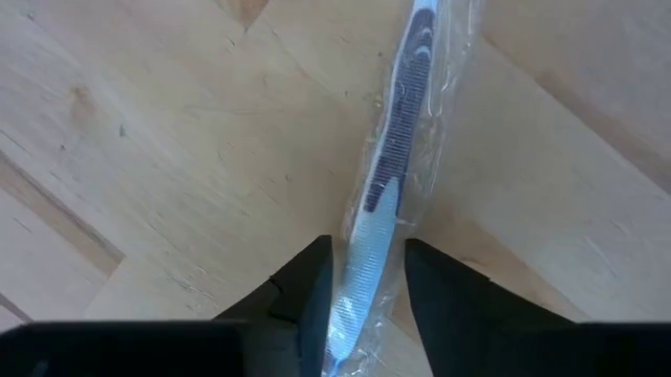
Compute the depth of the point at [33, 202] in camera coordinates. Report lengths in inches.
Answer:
About 4.7 inches
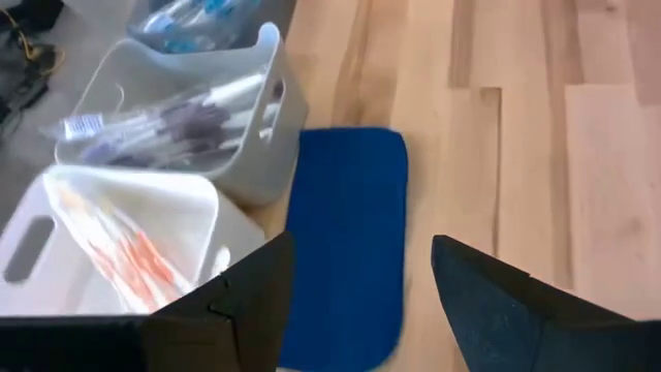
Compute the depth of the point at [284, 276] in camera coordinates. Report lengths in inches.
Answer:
About 3.6 inches
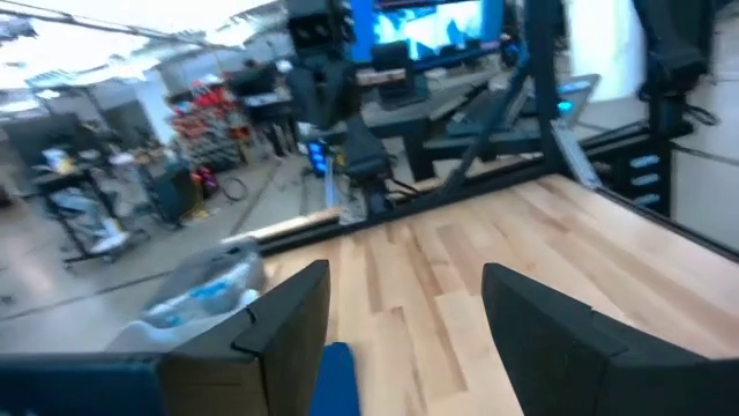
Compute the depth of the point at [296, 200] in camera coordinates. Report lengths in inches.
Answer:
About 145.1 inches
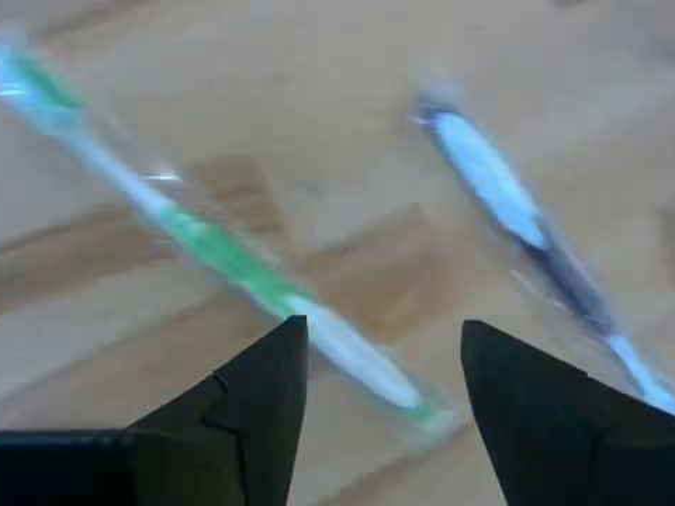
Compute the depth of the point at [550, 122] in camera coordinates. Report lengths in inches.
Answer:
About 6.9 inches
